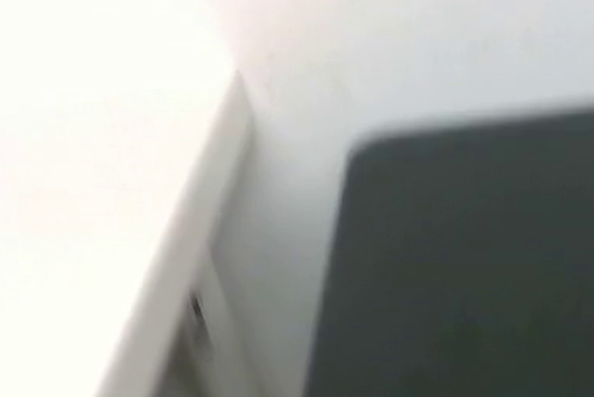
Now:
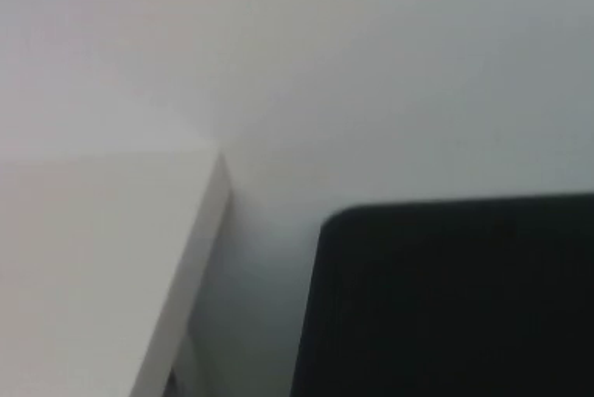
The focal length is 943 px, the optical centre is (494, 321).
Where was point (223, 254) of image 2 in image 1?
[246, 190]
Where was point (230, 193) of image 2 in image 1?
[251, 120]
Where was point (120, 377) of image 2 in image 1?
[129, 265]
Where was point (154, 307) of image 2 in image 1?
[166, 204]
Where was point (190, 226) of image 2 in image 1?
[205, 135]
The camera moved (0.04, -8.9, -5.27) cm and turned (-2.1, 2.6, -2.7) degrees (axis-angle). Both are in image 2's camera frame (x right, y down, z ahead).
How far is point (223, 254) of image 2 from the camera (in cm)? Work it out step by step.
In image 1: (246, 190)
Lens distortion: small
Without the rotation = (246, 190) rotated by (2.1, -2.6, 2.7) degrees = (205, 140)
Parallax in y = 140 - 254 = -114 px
Pixels from centre = 140 - 321 = -181 px
Depth = (focal length · move down - pixels from centre · move ahead) / parallax = (943 · (-8.9) - (-181) · (-5.27)) / (-114) = (-8392.7 - 953.87) / (-114) = -9346.57 / (-114) = 82.0 cm
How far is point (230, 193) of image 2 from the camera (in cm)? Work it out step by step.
In image 1: (251, 120)
Lens distortion: small
Without the rotation = (251, 120) rotated by (2.1, -2.6, 2.7) degrees = (213, 68)
Parallax in y = 68 - 193 = -125 px
Pixels from centre = 68 - 321 = -253 px
Depth = (focal length · move down - pixels from centre · move ahead) / parallax = (943 · (-8.9) - (-253) · (-5.27)) / (-125) = (-8392.7 - 1333.31) / (-125) = -9726.01 / (-125) = 77.8 cm
